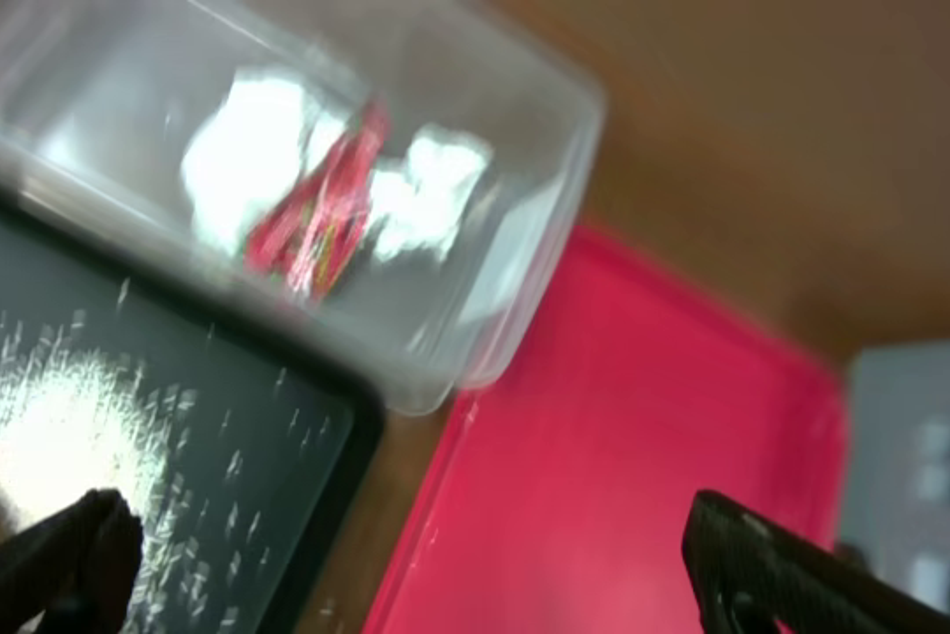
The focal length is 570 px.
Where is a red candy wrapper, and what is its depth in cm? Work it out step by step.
Location: (303, 240)
Edges: (304, 178), (363, 231)
Size in pixels = √((363 − 304)² + (231 − 178)²) = 79 px
Actual size ≈ 4.5 cm
Distance from the camera = focal length × actual size / size in pixels = 570 × 4.5 / 79 = 32.5 cm
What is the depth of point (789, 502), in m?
0.416
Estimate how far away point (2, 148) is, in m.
0.219
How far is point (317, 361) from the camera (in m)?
0.314
